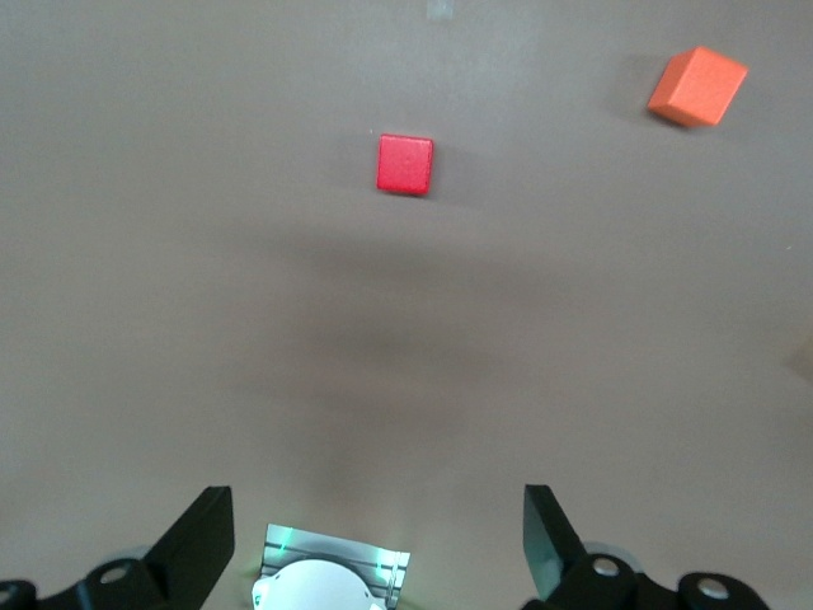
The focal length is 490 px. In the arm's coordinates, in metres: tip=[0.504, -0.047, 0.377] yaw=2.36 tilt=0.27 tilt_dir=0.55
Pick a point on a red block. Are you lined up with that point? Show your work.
Red block: at (407, 164)
Where the gripper would land: (423, 242)
Offset right in the image ≈ -0.013 m
Offset up in the image ≈ 0.083 m
Image right, in the arm's axes = (cos(yaw), sin(yaw)) = (cos(2.36), sin(2.36)) = (-0.710, 0.704)
Image up, in the arm's axes = (-sin(yaw), cos(yaw)) = (-0.704, -0.710)
Move = offset right * image right + offset up * image up = -0.013 * (-0.710, 0.704) + 0.083 * (-0.704, -0.710) = (-0.049, -0.068) m
Goal = tip + move = (0.504, -0.047) + (-0.049, -0.068) = (0.455, -0.115) m
Distance to move = sqrt((-0.049)^2 + (-0.068)^2) = 0.084 m
Lined up (within 0.02 m)? 0.084 >= 0.02, so no
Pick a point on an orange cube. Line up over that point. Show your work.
Orange cube: at (696, 88)
Where the gripper would land: (423, 242)
Offset right in the image ≈ 0.239 m
Offset up in the image ≈ 0.144 m
Image right, in the arm's axes = (cos(yaw), sin(yaw)) = (cos(2.36), sin(2.36)) = (-0.710, 0.704)
Image up, in the arm's axes = (-sin(yaw), cos(yaw)) = (-0.704, -0.710)
Move = offset right * image right + offset up * image up = 0.239 * (-0.710, 0.704) + 0.144 * (-0.704, -0.710) = (-0.271, 0.066) m
Goal = tip + move = (0.504, -0.047) + (-0.271, 0.066) = (0.233, 0.019) m
Distance to move = sqrt((-0.271)^2 + 0.066^2) = 0.279 m
Lined up to begin with (within 0.02 m)? 0.279 >= 0.02, so no
